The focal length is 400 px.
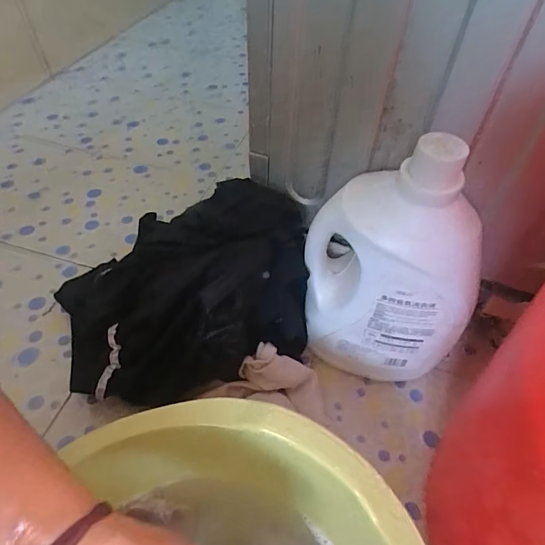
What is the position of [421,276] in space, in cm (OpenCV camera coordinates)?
(15.1, 0.5, 40.8)

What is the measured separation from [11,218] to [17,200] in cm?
5.2

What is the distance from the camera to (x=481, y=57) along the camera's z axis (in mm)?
372

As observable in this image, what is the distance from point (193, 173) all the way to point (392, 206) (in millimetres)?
588

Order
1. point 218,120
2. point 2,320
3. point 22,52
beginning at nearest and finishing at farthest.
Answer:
point 2,320 < point 218,120 < point 22,52

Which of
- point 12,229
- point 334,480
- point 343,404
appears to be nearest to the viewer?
point 334,480

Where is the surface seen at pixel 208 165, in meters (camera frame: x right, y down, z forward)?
(-0.141, -0.237, 0.889)

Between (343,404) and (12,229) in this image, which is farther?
(12,229)

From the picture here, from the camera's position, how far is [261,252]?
48.5 centimetres

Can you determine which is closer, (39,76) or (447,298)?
(447,298)

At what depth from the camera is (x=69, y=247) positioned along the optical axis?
0.720 m

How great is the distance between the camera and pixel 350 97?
45.5 centimetres

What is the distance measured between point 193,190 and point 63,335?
37.8 cm

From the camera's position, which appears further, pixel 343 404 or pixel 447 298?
pixel 343 404

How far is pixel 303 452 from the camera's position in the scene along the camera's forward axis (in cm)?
34.7

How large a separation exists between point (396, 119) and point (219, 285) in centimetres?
27.0

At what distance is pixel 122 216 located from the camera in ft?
2.575

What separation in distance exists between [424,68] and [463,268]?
0.201 m

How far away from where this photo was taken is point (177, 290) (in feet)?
1.560

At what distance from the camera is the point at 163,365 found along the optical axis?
49.8cm

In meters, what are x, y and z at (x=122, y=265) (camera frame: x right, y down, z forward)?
(-0.196, -0.009, 0.528)

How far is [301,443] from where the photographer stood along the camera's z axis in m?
0.349

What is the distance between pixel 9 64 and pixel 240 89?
2.220 feet
